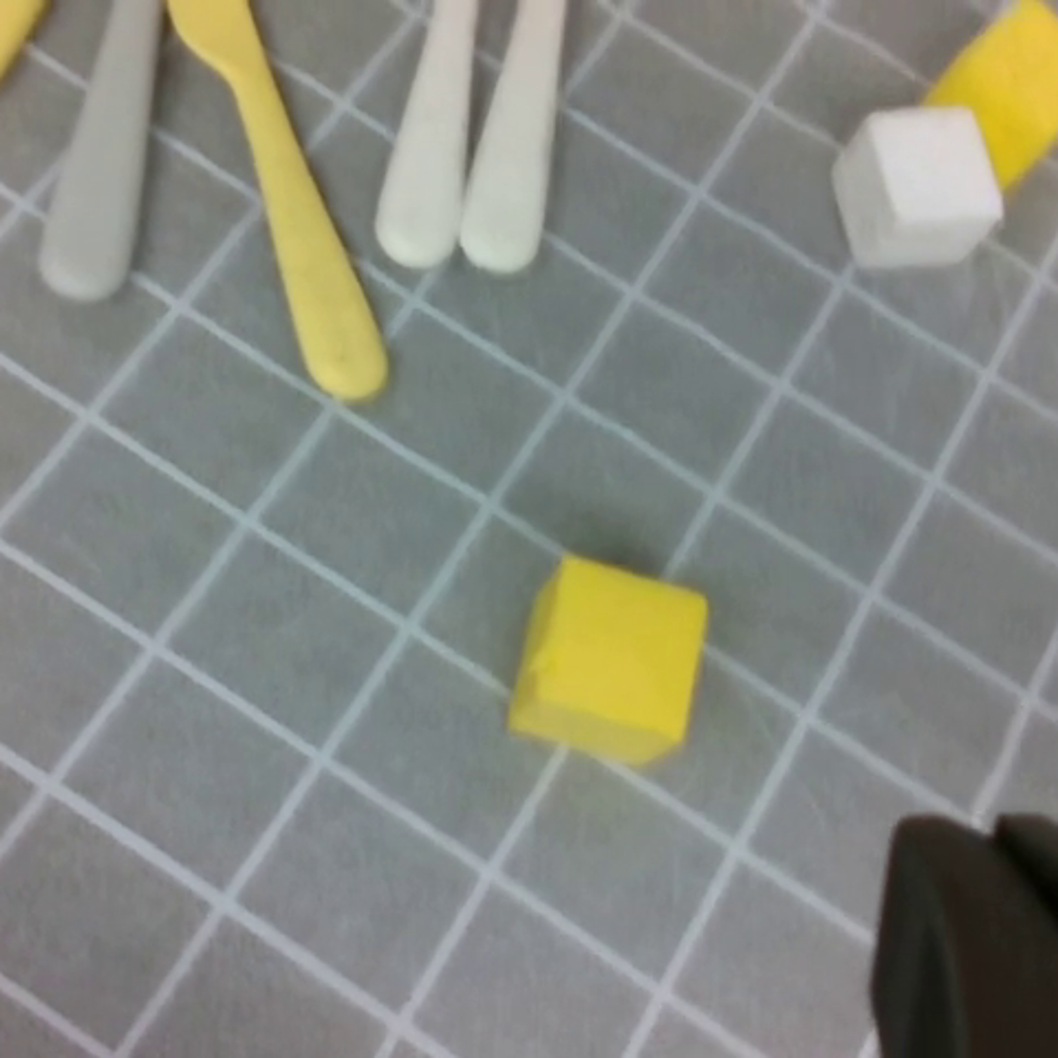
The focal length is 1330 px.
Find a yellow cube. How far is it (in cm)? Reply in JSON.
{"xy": [613, 657], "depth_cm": 30.7}
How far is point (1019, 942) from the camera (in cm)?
9.2
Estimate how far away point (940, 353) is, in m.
0.391
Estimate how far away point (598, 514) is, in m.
0.358
